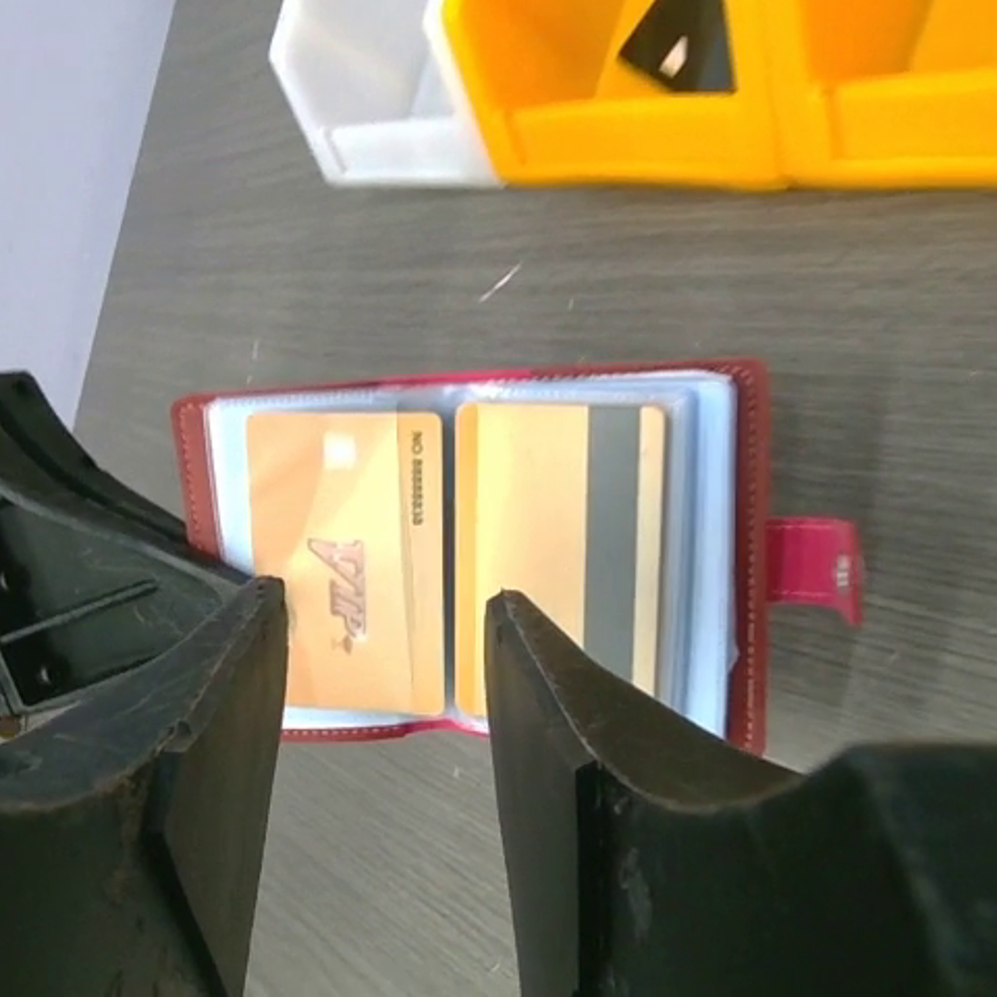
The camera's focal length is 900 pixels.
<question>Please estimate the fingertips' distance from the tan credit card seen at (343,466).</question>
<answer>8.8 centimeters from the fingertips.</answer>
